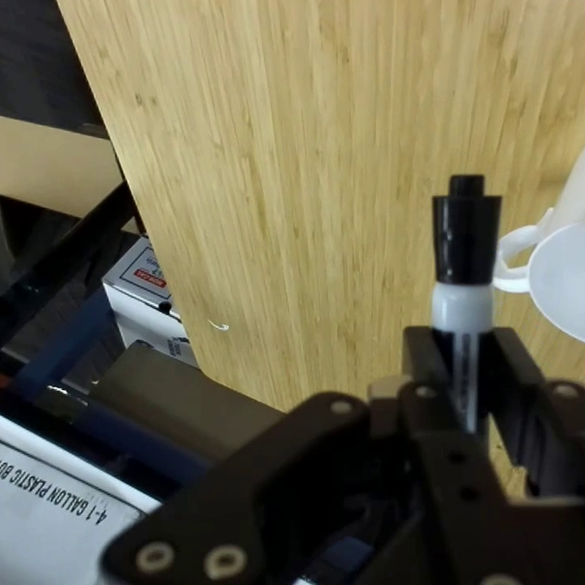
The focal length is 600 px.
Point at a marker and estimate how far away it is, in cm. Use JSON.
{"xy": [466, 210], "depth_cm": 15.0}
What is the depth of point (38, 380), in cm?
77.2
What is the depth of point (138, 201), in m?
0.484
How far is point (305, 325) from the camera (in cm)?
50.8
